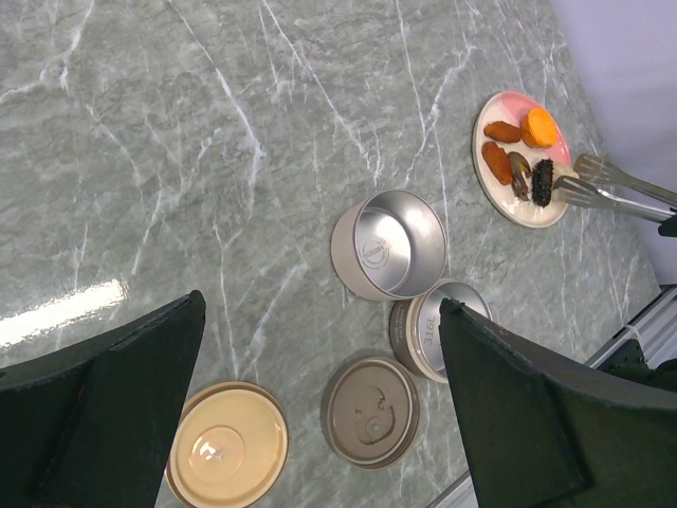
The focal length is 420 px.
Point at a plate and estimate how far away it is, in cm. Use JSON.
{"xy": [509, 106], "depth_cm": 61.9}
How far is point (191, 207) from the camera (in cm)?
40.1
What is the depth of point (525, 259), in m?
0.60
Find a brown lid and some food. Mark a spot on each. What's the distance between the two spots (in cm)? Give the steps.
Brown lid: pixel (370, 407), depth ~ 45.0 cm
Food: pixel (497, 159), depth ~ 57.5 cm
Difference across the image ~ 35.4 cm
Depth difference = 57.5 - 45.0 = 12.5 cm
Distance = sqrt(difference across the image**2 + depth difference**2) = sqrt(35.4**2 + 12.5**2) = 37.5 cm
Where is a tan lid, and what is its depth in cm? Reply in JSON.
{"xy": [229, 449], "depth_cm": 37.4}
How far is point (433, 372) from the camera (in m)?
0.44
